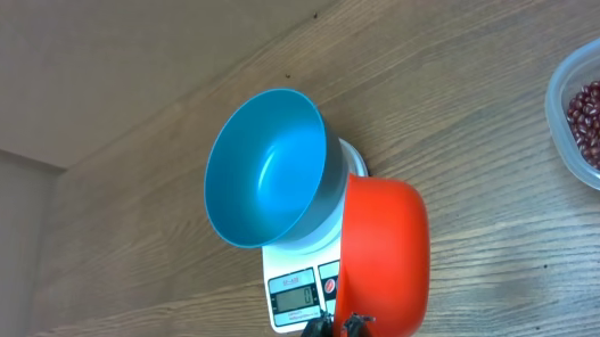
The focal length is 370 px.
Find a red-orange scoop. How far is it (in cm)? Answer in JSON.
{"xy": [384, 282], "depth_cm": 10.7}
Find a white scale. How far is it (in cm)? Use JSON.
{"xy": [302, 261], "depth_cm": 41.7}
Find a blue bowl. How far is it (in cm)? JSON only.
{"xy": [277, 165], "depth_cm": 44.7}
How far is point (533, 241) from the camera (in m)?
0.318
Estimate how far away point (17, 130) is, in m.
0.729
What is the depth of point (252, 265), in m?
0.487
